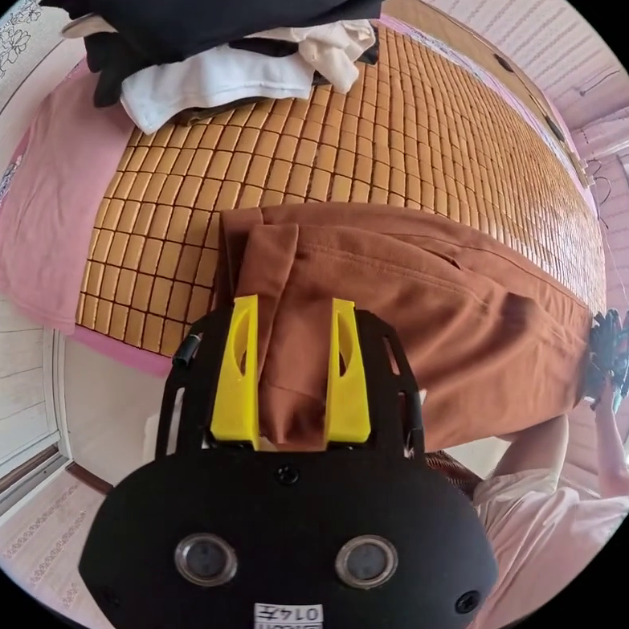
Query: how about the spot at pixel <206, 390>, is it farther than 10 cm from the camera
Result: No
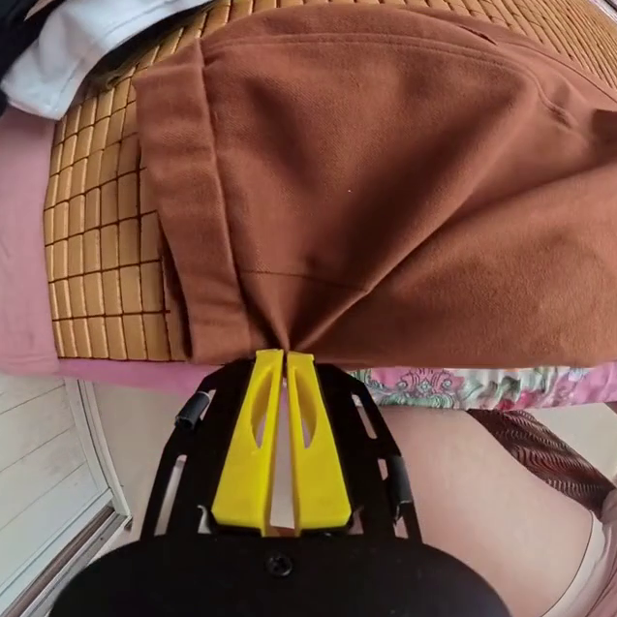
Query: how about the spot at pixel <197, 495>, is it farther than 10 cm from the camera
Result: No
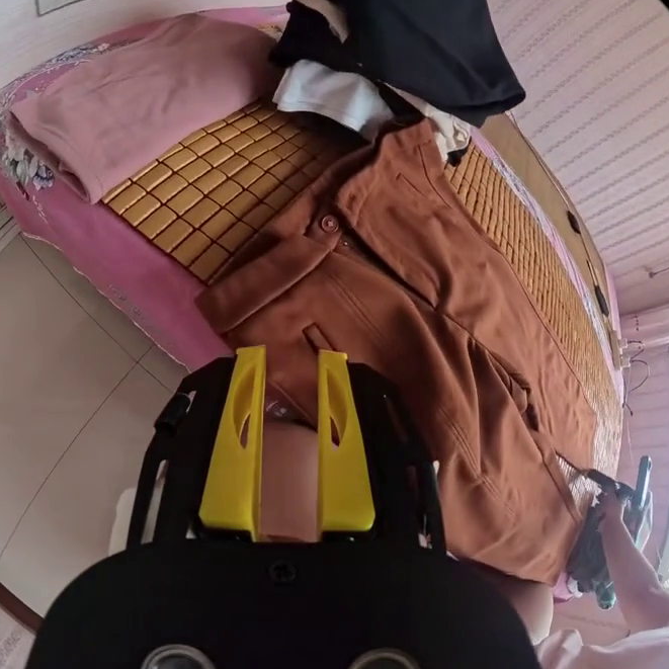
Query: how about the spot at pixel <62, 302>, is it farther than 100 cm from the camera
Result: No
